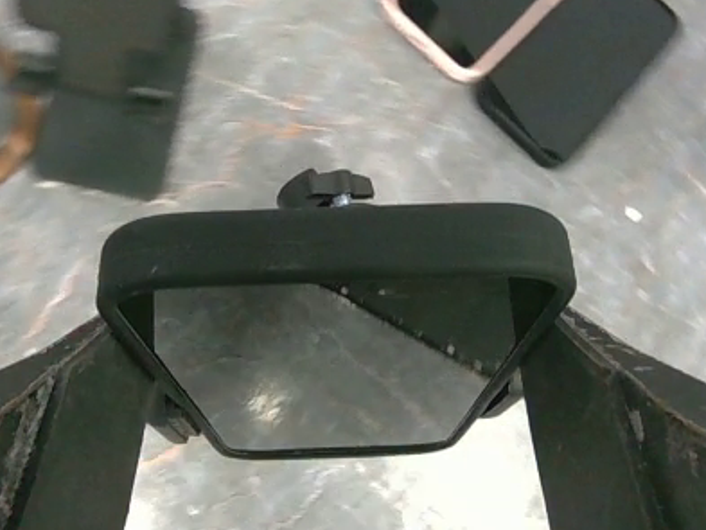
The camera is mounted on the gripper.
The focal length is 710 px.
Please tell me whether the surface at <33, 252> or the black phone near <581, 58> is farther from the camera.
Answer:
The black phone near <581, 58>.
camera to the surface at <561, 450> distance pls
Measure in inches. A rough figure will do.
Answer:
5in.
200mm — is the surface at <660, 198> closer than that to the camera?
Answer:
No.
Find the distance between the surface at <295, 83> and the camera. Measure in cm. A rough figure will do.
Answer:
40cm.
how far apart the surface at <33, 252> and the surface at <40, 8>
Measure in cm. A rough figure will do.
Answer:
13cm.
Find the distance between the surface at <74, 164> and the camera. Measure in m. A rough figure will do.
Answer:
0.36m.
